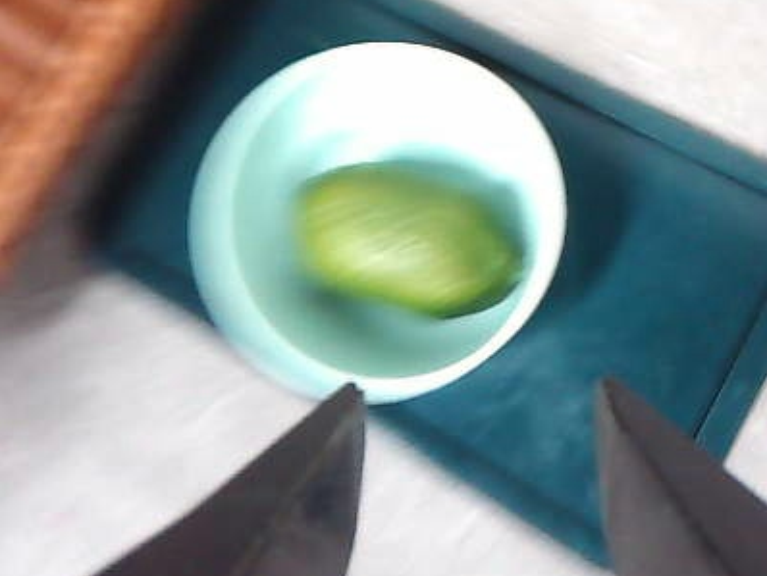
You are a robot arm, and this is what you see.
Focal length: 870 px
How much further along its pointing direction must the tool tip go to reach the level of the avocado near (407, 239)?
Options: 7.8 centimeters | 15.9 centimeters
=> 15.9 centimeters
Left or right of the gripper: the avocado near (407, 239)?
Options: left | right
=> left
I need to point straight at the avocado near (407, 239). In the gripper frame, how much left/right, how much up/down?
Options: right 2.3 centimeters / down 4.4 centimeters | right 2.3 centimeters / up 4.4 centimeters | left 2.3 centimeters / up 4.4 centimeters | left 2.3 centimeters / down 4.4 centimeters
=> left 2.3 centimeters / down 4.4 centimeters
